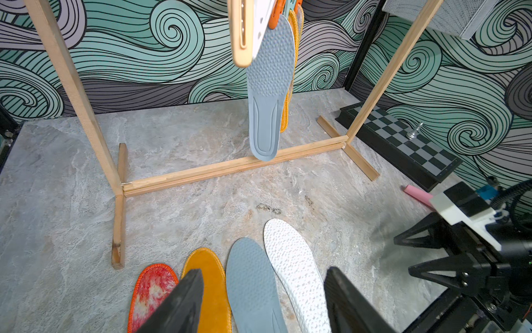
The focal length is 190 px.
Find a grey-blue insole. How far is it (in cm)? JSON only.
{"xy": [250, 275], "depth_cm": 32.1}
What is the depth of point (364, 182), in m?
0.511
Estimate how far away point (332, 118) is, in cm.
70.4
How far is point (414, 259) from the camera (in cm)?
38.9
